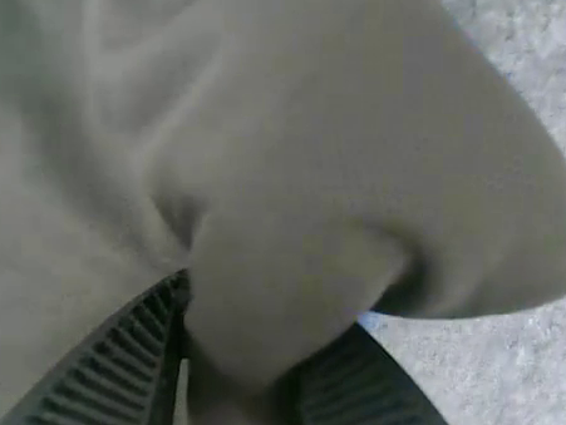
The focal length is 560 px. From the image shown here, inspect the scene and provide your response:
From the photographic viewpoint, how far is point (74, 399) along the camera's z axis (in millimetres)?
89

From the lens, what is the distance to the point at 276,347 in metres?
0.113

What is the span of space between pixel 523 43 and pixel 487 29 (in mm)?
15

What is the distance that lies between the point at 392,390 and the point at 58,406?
0.053m

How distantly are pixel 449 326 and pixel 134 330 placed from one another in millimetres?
152

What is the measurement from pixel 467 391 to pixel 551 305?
4.9 cm

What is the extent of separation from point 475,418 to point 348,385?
164 millimetres

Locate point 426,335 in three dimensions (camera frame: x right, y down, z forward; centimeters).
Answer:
(5.6, 4.8, 22.5)

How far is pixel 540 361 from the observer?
23.5cm

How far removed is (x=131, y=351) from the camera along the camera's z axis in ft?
0.334

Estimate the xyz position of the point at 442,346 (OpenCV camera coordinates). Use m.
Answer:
(0.063, 0.053, 0.227)

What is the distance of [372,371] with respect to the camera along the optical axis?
9.9cm

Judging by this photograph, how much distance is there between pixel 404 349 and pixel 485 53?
117 millimetres

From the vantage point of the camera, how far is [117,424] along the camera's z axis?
0.085m

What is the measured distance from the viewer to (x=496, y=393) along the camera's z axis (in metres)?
0.234

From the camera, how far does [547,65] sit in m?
0.214

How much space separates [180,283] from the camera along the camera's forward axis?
127mm

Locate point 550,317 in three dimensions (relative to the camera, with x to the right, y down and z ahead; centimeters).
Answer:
(10.8, 4.2, 23.2)
